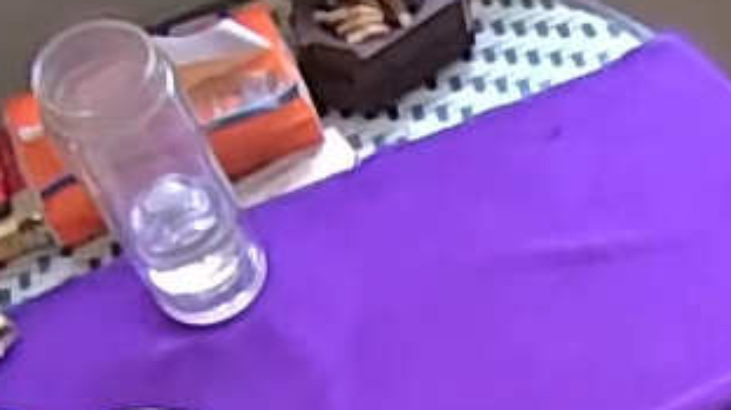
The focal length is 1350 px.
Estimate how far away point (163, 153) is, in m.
0.715
